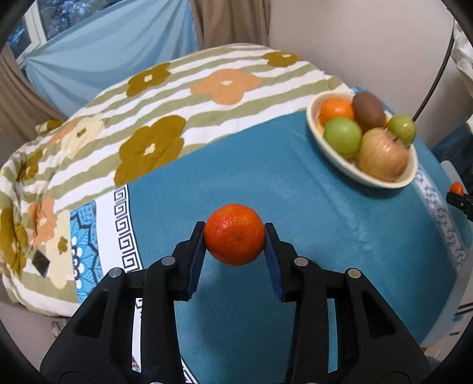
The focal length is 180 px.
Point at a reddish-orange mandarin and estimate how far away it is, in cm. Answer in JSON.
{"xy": [234, 247], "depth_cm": 9.1}
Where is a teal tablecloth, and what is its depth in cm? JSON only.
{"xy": [296, 213], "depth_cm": 18.8}
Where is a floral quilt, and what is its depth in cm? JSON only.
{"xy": [148, 118], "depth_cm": 59.1}
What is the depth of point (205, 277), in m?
0.160
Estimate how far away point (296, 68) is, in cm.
68.9
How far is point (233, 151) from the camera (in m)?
0.242
